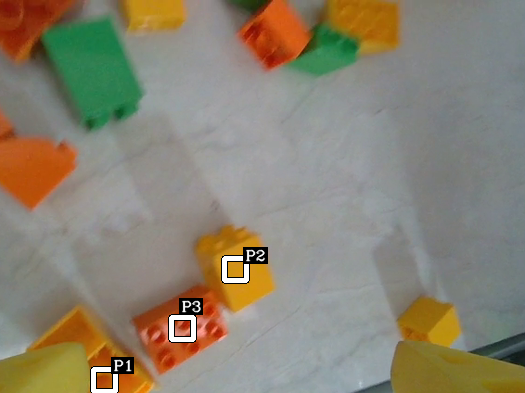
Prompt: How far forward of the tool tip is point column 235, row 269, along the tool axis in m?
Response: Around 0.108 m forward.

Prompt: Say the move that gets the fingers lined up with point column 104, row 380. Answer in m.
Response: Needs 0.064 m left and 0.071 m down to point at point column 104, row 380.

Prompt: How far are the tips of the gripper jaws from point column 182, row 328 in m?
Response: Looks like 0.121 m.

